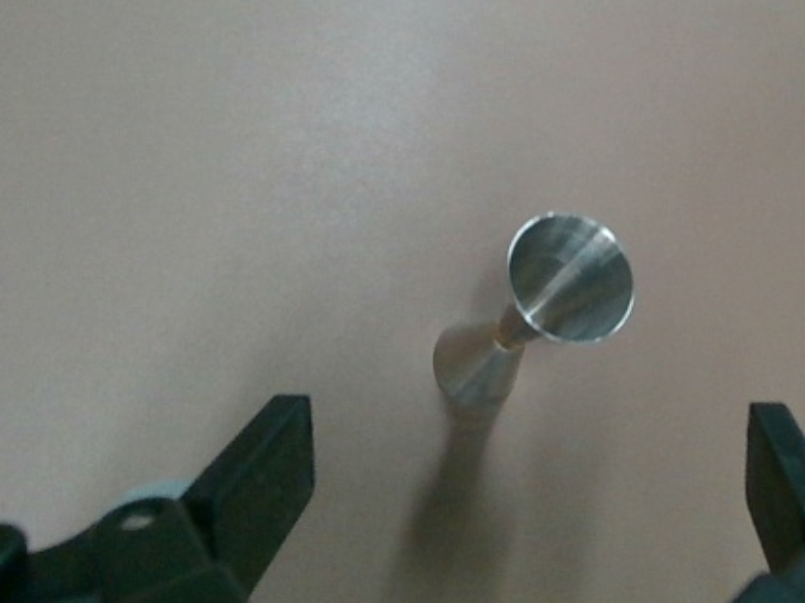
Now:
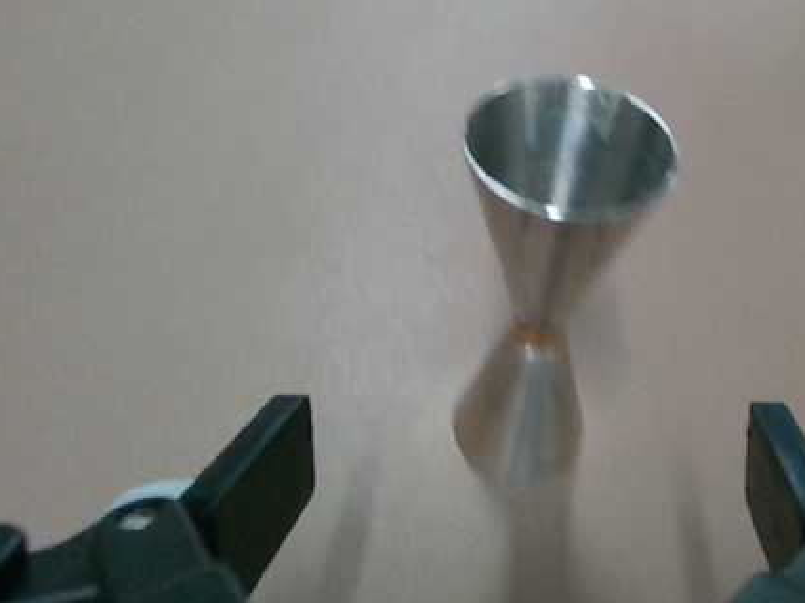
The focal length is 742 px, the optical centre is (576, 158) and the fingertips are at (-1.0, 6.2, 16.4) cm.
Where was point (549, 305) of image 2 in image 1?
[522, 334]
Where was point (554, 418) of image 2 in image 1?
[501, 379]
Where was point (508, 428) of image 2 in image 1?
[467, 372]
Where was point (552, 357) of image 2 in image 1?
[513, 352]
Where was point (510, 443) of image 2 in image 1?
[465, 379]
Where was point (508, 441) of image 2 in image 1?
[464, 378]
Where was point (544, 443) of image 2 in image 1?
[490, 388]
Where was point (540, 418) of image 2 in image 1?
[492, 376]
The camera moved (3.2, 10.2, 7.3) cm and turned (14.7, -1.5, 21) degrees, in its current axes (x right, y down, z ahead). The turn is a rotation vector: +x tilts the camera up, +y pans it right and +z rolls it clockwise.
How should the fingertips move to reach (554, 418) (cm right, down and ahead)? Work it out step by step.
Match in image 1: (501, 379)
Lens distortion: small
Without the rotation = (501, 379) rotated by (-14.7, 1.5, -21) degrees = (644, 615)
Disparity in y = 615 − 418 = 197 px
Pixels from centre = 615 − 158 = 457 px
Depth = (focal length × move down − pixels from centre × move ahead) / disparity = (742 × 10.2 − 457 × 7.3) / 197 = (7568.4 − 3336.1) / 197 = 4232.3 / 197 = 21.5 cm
Right of the camera = (x − centre x) × depth / focal length = (554 − 576) × 21.5 / 742 = -0.6 cm
Down from the camera = (y − centre y) × depth / focal length = (418 − 158) × 21.5 / 742 = 7.5 cm
Offset = (right, down, depth) − fingertips = (-0.6, 7.5, 21.5) − (-1.0, 6.2, 16.4) = (0.4, 1.3, 5.1) cm
Between the fingers? no
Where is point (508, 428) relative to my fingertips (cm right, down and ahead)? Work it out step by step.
Match in image 1: (467, 372)
Lens distortion: small
Without the rotation = (467, 372) rotated by (-14.7, 1.5, -21) degrees = (606, 621)
Disparity in y = 621 − 428 = 193 px
Pixels from centre = 621 − 158 = 463 px
Depth = (focal length × move down − pixels from centre × move ahead) / disparity = (742 × 10.2 − 463 × 7.3) / 193 = (7568.4 − 3379.9) / 193 = 4188.5 / 193 = 21.7 cm
Right of the camera = (x − centre x) × depth / focal length = (508 − 576) × 21.7 / 742 = -2.0 cm
Down from the camera = (y − centre y) × depth / focal length = (428 − 158) × 21.7 / 742 = 7.9 cm
Offset = (right, down, depth) − fingertips = (-2.0, 7.9, 21.7) − (-1.0, 6.2, 16.4) = (-1.0, 1.7, 5.3) cm
Between the fingers? no
